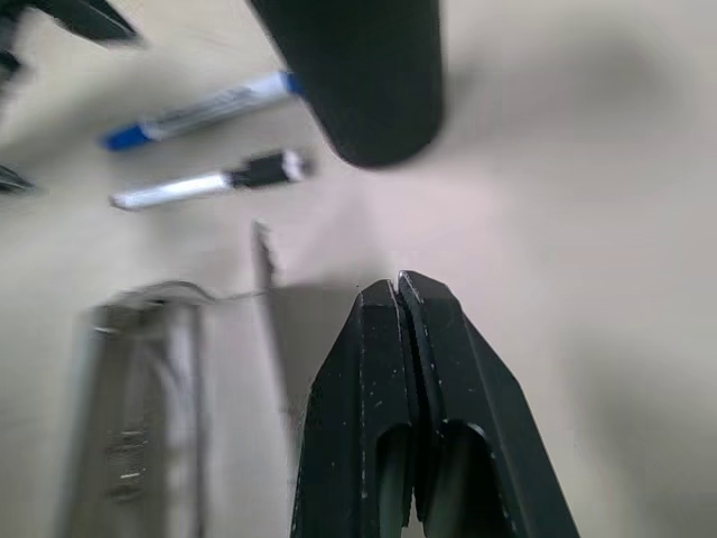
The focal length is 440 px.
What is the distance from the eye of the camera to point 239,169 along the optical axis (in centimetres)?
23.0

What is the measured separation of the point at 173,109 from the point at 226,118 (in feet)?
0.138

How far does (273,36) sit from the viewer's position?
157mm

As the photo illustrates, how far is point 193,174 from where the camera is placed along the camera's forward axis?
249 mm

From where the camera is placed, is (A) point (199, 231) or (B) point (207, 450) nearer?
(B) point (207, 450)

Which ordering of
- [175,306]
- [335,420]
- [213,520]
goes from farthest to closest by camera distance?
[175,306] → [213,520] → [335,420]

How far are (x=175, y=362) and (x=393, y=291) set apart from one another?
0.144m

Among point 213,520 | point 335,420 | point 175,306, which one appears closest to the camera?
point 335,420

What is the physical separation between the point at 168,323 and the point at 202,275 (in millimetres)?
27

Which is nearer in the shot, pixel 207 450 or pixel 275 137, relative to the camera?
pixel 207 450

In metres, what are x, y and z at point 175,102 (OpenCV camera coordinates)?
(-0.111, -0.108, 0.281)

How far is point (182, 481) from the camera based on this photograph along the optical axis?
175mm

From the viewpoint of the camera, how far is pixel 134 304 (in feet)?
0.706

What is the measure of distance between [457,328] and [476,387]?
0.038ft

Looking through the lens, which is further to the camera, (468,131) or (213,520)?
(468,131)

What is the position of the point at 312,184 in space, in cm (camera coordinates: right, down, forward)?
(-1.9, -4.4, 22.4)

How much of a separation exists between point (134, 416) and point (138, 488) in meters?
0.029

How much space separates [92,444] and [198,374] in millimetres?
54

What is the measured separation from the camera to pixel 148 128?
27.3 centimetres

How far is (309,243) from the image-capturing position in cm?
20.8

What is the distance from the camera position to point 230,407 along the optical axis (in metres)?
0.182

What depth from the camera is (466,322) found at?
0.075m

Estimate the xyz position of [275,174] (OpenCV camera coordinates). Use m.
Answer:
(-0.037, -0.049, 0.223)
